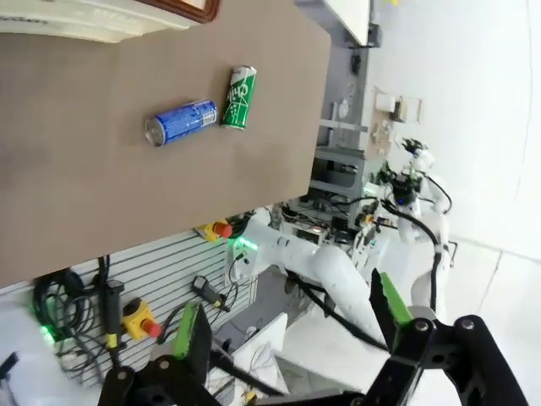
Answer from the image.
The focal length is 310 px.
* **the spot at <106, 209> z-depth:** 17.5 in
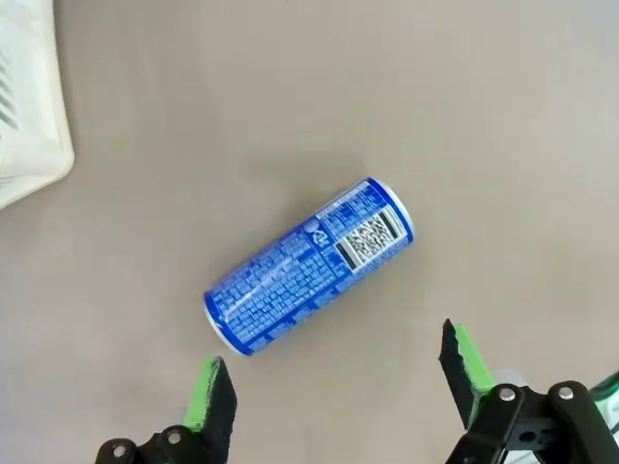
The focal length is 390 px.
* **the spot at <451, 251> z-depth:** 10.9 in
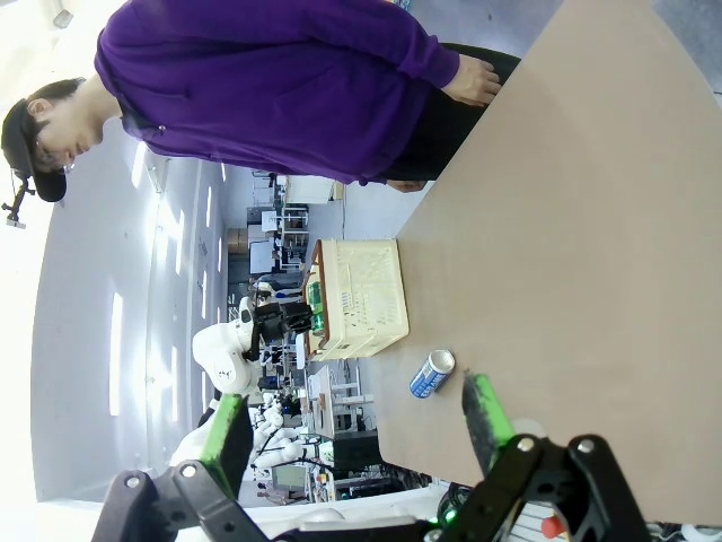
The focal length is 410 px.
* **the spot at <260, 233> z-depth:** 193.2 in
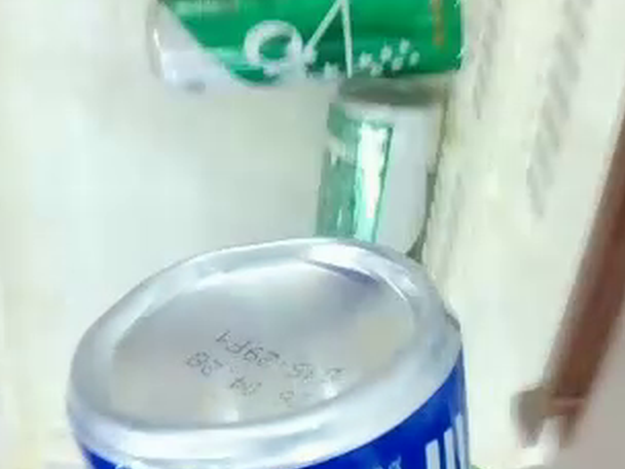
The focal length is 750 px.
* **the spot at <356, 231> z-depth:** 13.5 in
